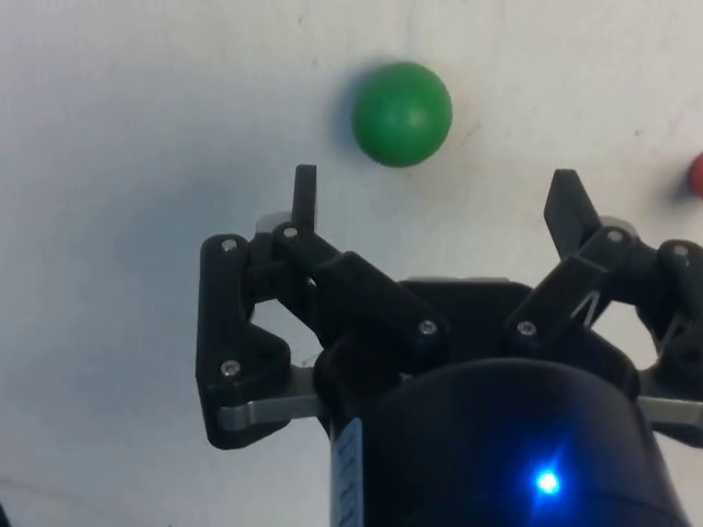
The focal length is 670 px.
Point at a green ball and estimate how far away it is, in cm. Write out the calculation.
Pixel: (401, 115)
Endpoints: (402, 63), (402, 166)
Size in the image = 166 − 63 = 103 px
Actual size ≈ 4.2 cm
Distance = focal length × actual size / size in the image = 670 × 4.2 / 103 = 27.3 cm
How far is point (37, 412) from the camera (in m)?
0.435
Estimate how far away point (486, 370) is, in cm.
11.9
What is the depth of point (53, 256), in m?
0.357
